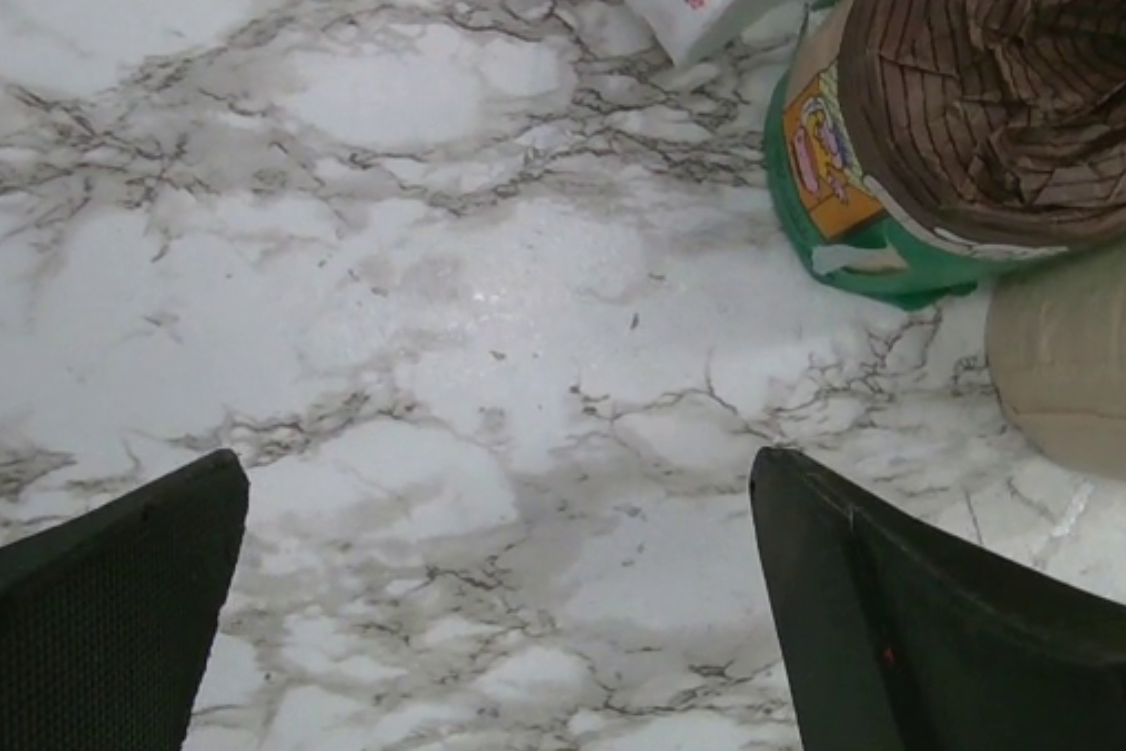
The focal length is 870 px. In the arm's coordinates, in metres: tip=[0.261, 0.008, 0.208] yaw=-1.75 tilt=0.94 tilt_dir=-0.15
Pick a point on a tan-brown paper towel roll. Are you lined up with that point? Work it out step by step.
Tan-brown paper towel roll: pixel (1113, 343)
Going straight down, the gripper lands at: (535, 437)
Offset right in the picture ≈ 0.178 m
Offset up in the picture ≈ 0.029 m
Picture right, in the arm's axes = (cos(yaw), sin(yaw)) = (cos(-1.75), sin(-1.75)) = (-0.178, -0.984)
Picture up, in the arm's axes = (-sin(yaw), cos(yaw)) = (0.984, -0.178)
Move = offset right × picture right + offset up × picture up = 0.178 × (-0.178, -0.984) + 0.029 × (0.984, -0.178) = (-0.003, -0.180) m
Target = tip + move = (0.261, 0.008) + (-0.003, -0.180) = (0.258, -0.172) m
Length of the move = √((-0.003)² + (-0.180)²) = 0.180 m
Lined up (within 0.02 m)? 0.180 ≥ 0.02, so no
